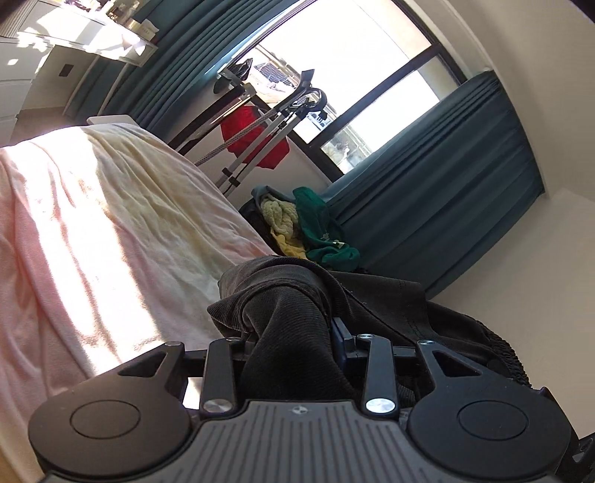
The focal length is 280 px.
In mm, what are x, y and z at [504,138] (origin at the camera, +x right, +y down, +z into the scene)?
(1608, -959, 1572)

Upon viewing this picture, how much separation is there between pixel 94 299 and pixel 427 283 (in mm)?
2299

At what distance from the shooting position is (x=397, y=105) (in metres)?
1.668

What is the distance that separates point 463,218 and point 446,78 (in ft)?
3.708

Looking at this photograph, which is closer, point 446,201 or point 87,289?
point 87,289

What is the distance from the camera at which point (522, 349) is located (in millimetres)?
1252

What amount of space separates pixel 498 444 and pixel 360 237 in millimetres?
1919

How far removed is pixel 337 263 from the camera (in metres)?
1.517

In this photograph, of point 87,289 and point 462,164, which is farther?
point 462,164

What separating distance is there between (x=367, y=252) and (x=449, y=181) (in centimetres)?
82.8

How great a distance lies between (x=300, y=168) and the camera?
5.855 feet

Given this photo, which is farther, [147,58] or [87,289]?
[147,58]

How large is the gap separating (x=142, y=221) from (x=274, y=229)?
1109mm

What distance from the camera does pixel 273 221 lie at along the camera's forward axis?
4.926 ft

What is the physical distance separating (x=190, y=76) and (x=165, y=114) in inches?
11.11

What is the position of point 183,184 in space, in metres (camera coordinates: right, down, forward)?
(-0.251, -0.162, 0.545)

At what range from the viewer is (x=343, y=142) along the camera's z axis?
1796 millimetres

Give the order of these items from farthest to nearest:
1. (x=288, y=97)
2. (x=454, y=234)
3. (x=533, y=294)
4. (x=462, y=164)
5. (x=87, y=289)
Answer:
1. (x=454, y=234)
2. (x=462, y=164)
3. (x=533, y=294)
4. (x=288, y=97)
5. (x=87, y=289)

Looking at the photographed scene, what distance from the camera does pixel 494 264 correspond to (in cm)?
186.0

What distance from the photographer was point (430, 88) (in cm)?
160.5

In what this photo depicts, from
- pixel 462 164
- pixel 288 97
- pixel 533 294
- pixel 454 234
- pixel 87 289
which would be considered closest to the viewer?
pixel 87 289

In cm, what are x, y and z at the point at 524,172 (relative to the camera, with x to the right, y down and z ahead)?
(192.5, -74.6, 169.7)

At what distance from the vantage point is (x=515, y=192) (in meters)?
1.769
